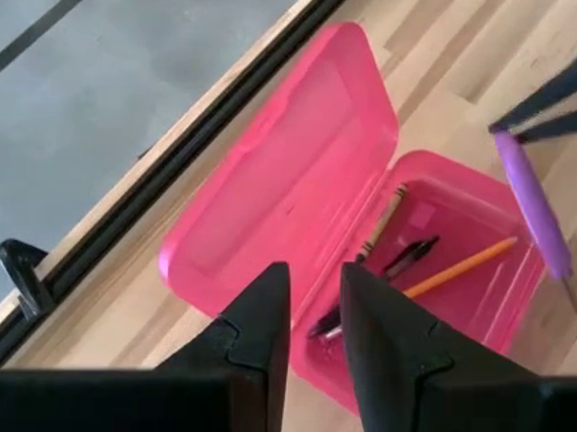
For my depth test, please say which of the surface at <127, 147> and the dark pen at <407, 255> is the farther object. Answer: The surface at <127, 147>
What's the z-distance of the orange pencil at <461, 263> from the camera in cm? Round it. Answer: 39 centimeters
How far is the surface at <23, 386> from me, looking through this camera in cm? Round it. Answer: 3 centimeters
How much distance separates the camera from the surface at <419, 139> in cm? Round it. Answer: 44 centimeters
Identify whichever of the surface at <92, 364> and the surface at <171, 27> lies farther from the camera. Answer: The surface at <171, 27>
